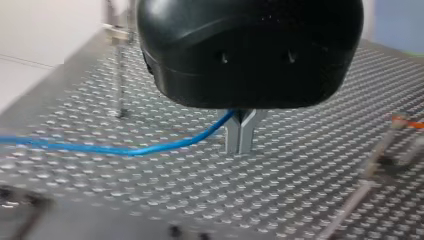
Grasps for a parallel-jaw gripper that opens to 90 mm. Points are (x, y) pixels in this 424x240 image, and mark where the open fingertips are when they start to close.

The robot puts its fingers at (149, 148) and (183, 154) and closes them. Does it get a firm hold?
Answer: No

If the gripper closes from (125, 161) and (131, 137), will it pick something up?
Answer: No

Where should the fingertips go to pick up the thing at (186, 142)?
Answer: [[176, 162], [177, 137]]

